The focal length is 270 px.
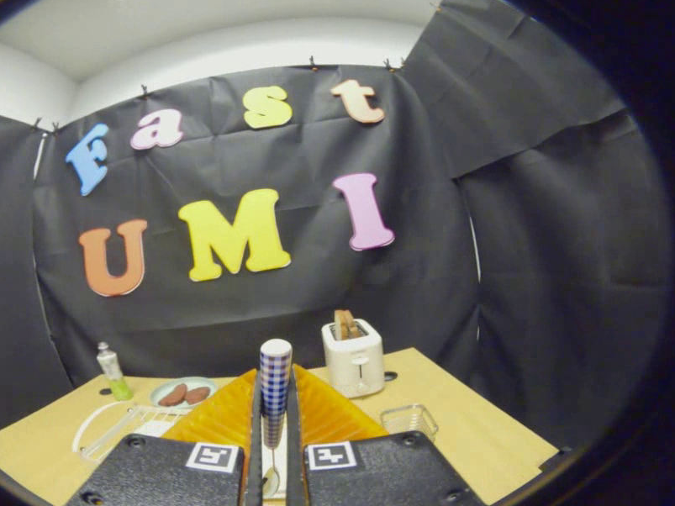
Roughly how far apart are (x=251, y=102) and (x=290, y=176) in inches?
17.35

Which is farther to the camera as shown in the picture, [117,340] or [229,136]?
[229,136]

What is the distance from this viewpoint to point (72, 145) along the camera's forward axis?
65.8 centimetres

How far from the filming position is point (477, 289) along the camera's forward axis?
0.98 m

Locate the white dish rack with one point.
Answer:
[117,426]

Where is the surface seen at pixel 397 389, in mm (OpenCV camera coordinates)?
(162, 364, 559)

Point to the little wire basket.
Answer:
[407, 419]

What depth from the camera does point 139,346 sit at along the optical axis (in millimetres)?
693

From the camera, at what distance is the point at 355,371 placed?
0.55 metres

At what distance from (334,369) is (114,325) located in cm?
76.7

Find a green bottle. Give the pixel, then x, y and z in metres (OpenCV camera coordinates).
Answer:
[112,372], at (-0.562, 0.364, 0.449)

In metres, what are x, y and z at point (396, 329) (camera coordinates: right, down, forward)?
(0.224, 0.308, 0.935)

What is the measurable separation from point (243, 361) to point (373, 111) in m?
1.24

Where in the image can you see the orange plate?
[326,412]

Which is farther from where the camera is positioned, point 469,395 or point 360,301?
point 360,301

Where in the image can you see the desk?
(487,434)

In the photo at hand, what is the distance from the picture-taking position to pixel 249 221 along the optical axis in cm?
85.8

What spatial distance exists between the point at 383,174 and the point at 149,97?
3.577 ft

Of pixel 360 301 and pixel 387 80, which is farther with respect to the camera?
pixel 387 80

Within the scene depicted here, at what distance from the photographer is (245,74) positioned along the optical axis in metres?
0.92

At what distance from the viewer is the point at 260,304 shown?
2.736 feet

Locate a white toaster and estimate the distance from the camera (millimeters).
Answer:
(353,355), 550 millimeters

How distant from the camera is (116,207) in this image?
28.41 inches
